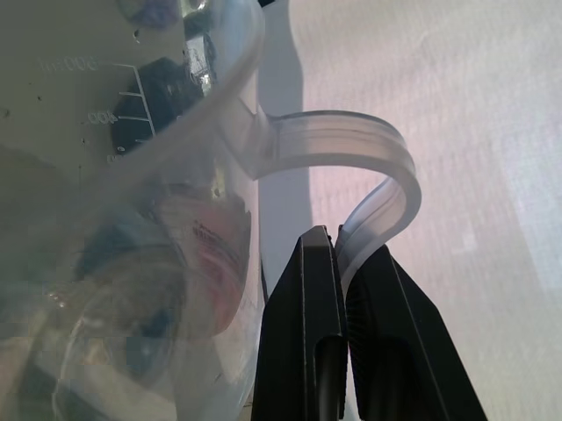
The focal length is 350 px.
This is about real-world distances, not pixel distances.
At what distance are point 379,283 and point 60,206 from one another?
0.547ft

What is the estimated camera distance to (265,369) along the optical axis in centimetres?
5.9

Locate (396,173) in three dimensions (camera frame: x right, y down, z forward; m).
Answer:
(0.024, -0.007, 0.070)

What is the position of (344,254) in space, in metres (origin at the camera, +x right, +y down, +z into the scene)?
(0.015, 0.010, 0.075)

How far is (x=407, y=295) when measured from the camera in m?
0.07

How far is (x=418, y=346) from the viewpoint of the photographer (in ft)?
0.20

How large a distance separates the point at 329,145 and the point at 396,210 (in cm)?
2.0

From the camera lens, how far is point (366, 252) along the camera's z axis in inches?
2.89

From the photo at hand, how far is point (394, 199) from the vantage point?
7.3cm

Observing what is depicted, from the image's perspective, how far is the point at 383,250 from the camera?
7.7 cm

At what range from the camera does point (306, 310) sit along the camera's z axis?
63 mm

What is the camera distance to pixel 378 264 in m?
0.07

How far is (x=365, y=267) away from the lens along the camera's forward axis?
0.07 m

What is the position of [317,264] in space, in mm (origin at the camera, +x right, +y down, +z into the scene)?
(8, 11, 69)
